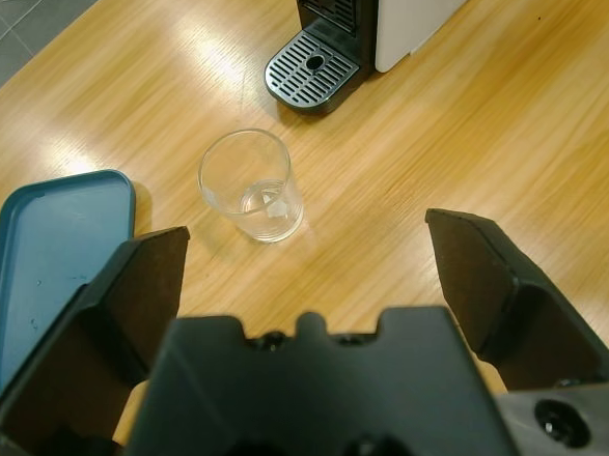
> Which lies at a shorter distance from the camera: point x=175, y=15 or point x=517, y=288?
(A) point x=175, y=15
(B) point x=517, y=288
(B) point x=517, y=288
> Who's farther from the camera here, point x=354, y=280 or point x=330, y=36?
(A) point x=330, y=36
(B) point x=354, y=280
(A) point x=330, y=36
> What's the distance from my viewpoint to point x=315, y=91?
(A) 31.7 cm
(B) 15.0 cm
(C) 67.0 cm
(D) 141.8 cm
(A) 31.7 cm
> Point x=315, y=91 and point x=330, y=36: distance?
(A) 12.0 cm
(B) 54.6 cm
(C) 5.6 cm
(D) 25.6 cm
(C) 5.6 cm
